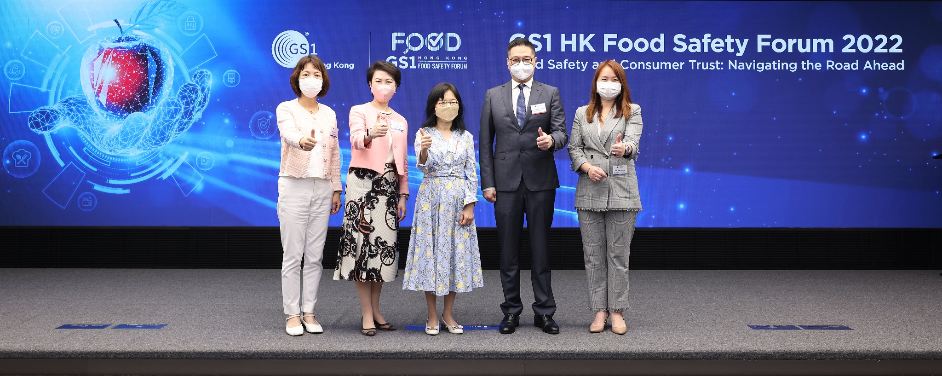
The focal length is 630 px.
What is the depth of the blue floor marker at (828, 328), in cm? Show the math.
Edges: (799, 327), (850, 327)
True size across the view ≈ 26.5 cm
Size in the image = 850 - 799 = 51 px
Distance from the camera = focal length · true size / size in the image = 630 · 26.5 / 51 = 327.4 cm
